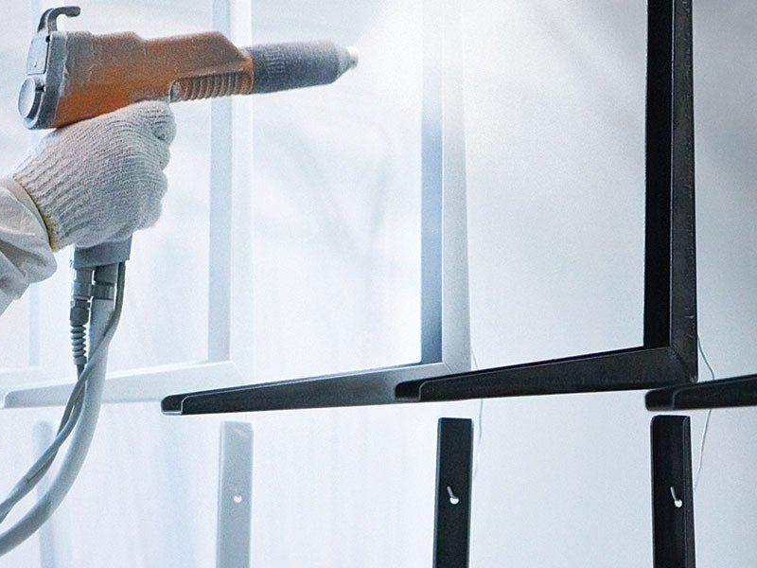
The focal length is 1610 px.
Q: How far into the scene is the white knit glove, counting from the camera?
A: Maybe 1.19 m.
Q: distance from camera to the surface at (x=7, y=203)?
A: Roughly 1.17 m.
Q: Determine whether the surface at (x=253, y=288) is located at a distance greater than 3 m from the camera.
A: no
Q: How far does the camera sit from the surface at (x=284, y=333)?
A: 1.71 m from the camera.
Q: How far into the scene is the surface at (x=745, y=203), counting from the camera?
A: Roughly 1.56 m from the viewpoint.
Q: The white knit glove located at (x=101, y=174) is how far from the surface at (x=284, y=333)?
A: Around 0.55 m, point to point.
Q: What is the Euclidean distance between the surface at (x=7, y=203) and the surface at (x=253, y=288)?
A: Close to 0.54 m.
